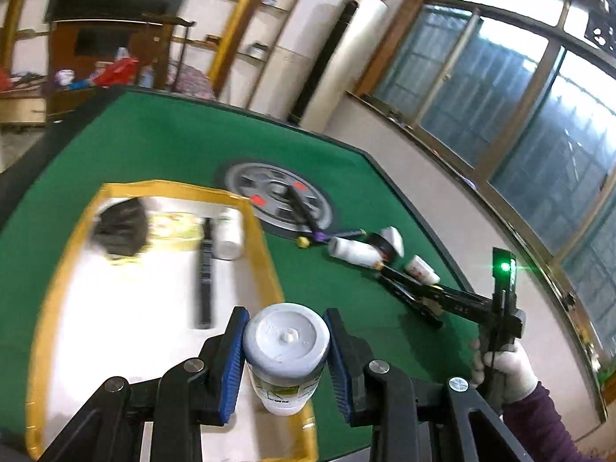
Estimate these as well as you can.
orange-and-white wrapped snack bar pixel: Not in frame
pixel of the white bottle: (231, 228)
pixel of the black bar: (205, 274)
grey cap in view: Yes
